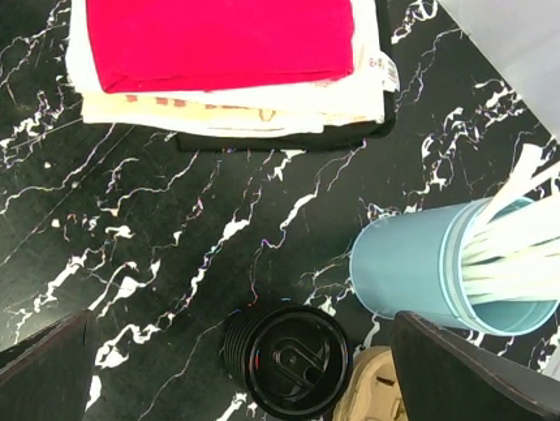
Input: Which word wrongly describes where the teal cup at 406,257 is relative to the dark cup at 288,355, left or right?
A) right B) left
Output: B)
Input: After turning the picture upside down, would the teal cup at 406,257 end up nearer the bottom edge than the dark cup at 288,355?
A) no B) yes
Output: B)
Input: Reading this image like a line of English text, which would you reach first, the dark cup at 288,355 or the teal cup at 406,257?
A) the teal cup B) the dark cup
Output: B)
